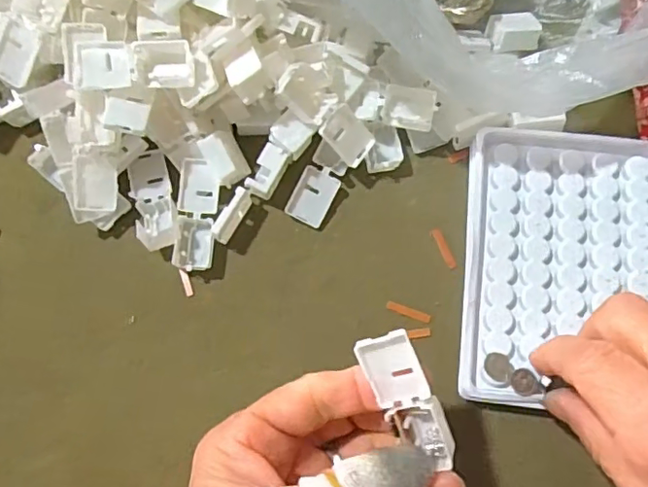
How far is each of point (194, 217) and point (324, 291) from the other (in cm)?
7.6

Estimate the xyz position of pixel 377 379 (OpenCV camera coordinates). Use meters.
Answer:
(0.019, 0.049, 0.199)

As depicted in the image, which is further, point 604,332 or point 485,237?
point 485,237

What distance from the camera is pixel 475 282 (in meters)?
0.259

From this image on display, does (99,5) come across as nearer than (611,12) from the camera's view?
Yes

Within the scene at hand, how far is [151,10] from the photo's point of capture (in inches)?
9.96

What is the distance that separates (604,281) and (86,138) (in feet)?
0.852

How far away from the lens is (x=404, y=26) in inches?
8.96

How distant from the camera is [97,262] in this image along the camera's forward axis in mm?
287

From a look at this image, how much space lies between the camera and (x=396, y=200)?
28.5 cm

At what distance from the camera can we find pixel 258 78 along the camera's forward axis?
24.7cm

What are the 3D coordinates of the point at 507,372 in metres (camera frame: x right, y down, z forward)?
(0.081, 0.057, 0.239)

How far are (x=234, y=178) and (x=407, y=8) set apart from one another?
11.7cm

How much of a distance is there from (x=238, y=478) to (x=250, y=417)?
2.2cm

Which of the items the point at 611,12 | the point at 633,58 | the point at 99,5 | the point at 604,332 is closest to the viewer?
the point at 604,332

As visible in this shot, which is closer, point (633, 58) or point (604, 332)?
point (604, 332)

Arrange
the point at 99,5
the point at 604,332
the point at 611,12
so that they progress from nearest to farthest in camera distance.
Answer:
the point at 604,332 < the point at 99,5 < the point at 611,12

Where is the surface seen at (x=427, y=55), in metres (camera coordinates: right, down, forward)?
(0.045, -0.081, 0.233)

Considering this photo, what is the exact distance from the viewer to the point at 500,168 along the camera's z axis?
0.267 m

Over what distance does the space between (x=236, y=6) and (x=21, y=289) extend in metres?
0.181

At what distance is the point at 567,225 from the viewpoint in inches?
10.18

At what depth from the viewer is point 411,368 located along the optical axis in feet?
0.644

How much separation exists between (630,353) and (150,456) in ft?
0.701
